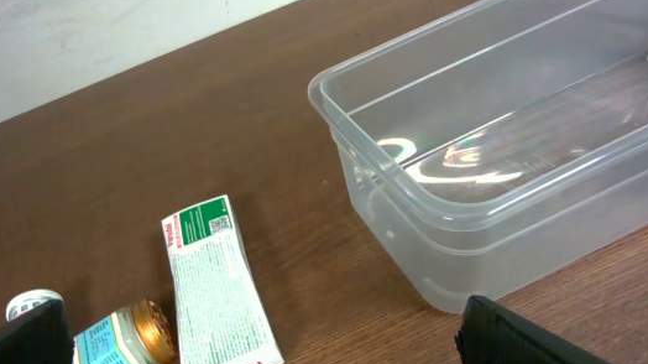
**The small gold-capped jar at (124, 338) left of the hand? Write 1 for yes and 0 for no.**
1

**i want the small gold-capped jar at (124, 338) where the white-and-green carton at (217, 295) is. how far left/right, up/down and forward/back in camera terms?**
Right 4.6 centimetres; up 1.8 centimetres; forward 1.8 centimetres.

